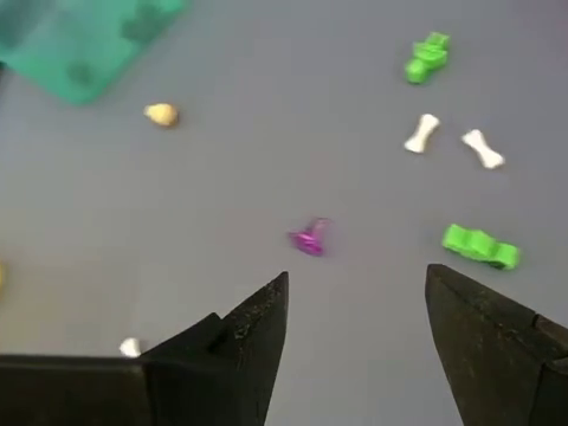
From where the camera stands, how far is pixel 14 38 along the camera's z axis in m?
0.388

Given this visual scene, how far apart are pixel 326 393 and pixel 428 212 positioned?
0.110m

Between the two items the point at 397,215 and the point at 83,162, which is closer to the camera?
the point at 397,215

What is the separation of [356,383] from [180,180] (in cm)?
17.9

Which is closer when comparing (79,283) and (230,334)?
(230,334)

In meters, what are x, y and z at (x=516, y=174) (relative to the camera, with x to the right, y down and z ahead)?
(0.125, -0.021, 0.197)

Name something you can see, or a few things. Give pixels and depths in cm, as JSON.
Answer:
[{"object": "green trinket", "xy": [481, 246], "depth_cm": 17.7}, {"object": "purple trinket", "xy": [309, 237], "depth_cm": 22.2}]

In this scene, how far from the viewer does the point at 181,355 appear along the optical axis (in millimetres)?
58

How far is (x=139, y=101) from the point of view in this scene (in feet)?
1.071

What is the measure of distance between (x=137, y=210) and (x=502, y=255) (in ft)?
0.772

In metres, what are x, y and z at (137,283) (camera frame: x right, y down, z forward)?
(-0.096, 0.046, 0.258)

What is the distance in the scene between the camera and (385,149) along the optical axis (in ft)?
0.754

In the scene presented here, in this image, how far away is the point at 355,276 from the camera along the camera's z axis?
208 mm

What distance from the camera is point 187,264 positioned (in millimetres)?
250

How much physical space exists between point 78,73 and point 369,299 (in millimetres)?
299

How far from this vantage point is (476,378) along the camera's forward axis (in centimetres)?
7.4

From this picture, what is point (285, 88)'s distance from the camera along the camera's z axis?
0.903 feet

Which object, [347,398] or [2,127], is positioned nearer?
[347,398]
